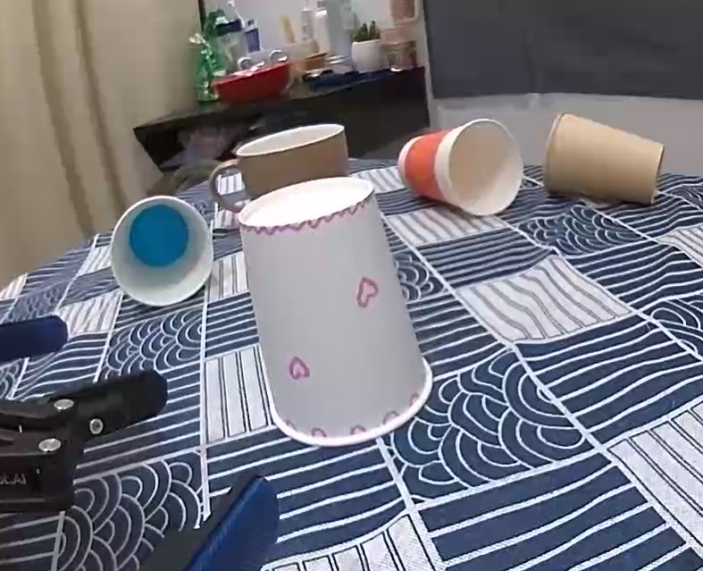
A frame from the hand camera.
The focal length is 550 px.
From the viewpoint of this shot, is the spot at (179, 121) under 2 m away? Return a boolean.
true

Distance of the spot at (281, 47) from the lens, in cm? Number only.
126.7

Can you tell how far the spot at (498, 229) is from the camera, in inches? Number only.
15.5

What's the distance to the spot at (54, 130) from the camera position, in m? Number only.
1.145

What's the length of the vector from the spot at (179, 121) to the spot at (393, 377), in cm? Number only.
115.1

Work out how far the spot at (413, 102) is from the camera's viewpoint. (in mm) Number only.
1130

